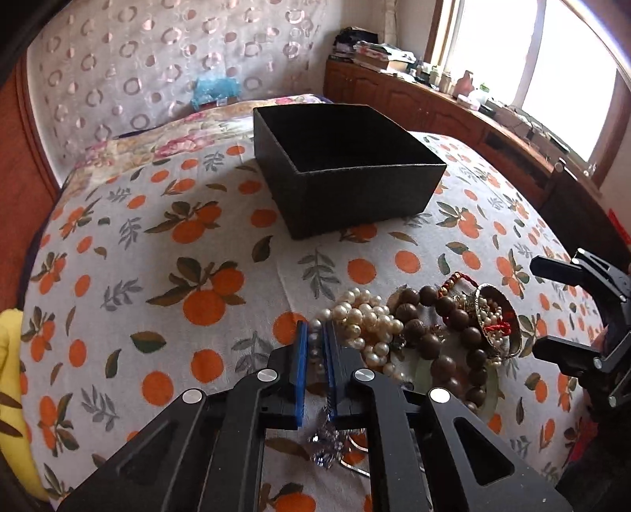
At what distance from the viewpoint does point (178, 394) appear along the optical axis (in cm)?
10.3

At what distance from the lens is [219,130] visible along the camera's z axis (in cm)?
88.7

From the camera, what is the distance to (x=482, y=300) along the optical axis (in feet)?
0.440

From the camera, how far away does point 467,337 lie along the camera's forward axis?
11.7 centimetres

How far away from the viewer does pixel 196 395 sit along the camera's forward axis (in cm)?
6.4

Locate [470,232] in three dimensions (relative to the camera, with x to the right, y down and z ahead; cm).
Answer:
(15.5, -3.6, 20.5)

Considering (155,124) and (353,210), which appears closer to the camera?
(353,210)

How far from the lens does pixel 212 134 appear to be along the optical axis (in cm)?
85.9

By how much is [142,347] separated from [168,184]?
0.522ft

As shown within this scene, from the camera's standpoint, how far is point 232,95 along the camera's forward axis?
4.626 ft

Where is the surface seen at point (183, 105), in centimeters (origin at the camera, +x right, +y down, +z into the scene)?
(-100.9, -124.8, 134.6)

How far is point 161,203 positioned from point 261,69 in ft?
6.449

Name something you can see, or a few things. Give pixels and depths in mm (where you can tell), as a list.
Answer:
- gold bangle (499, 321)
- wooden cabinet (454, 110): 964 mm
- white pearl necklace (365, 319)
- yellow cloth (12, 394)

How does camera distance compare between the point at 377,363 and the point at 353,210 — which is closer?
the point at 377,363

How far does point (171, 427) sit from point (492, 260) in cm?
25.9

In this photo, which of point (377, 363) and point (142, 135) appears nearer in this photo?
point (377, 363)

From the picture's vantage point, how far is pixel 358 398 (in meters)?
0.071

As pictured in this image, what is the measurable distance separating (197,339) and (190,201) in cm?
12.4
